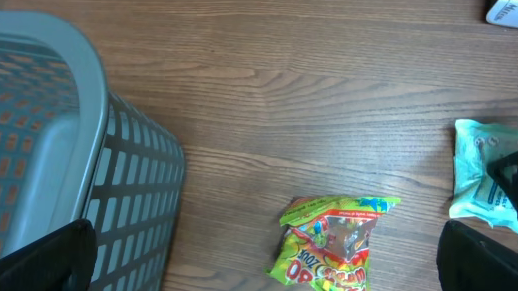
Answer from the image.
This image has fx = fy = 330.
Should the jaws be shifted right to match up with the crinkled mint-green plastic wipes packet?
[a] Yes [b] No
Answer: a
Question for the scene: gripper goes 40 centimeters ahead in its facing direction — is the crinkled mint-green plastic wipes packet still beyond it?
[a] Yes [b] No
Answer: b
